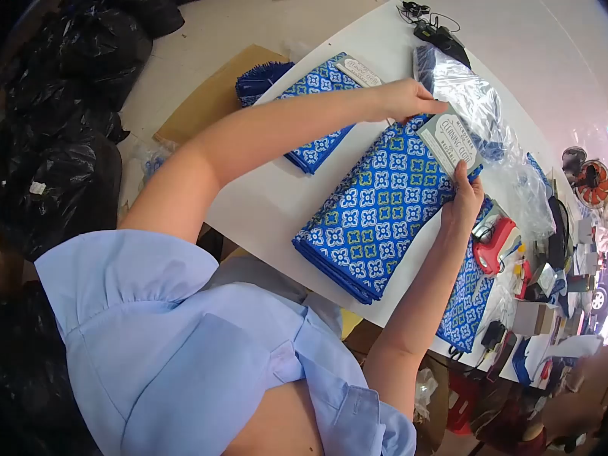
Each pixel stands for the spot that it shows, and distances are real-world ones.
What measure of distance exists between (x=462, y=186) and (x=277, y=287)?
1.279 feet

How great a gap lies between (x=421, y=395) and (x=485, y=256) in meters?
0.689

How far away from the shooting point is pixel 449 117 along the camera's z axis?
0.259 metres

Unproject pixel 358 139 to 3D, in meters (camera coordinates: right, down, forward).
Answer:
(0.108, -0.176, 0.432)

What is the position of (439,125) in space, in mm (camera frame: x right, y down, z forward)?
(191, -145, 267)

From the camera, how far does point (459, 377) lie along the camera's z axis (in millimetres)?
1072

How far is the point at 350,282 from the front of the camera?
33.4 centimetres

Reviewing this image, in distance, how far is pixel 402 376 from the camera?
243 millimetres

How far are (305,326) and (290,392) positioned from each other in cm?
10.3

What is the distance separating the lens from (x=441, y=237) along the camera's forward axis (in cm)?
30.7

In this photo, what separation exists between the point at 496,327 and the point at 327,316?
18.27 inches

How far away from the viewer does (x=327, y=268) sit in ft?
1.109

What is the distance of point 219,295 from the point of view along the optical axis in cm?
20.0

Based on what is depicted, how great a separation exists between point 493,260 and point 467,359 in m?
0.287

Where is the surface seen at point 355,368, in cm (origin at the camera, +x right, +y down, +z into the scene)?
(6.0, 17.0, 24.1)

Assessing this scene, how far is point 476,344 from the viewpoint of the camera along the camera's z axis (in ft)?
1.446

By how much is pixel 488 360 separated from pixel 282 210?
0.686 m

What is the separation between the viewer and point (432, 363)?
797 mm
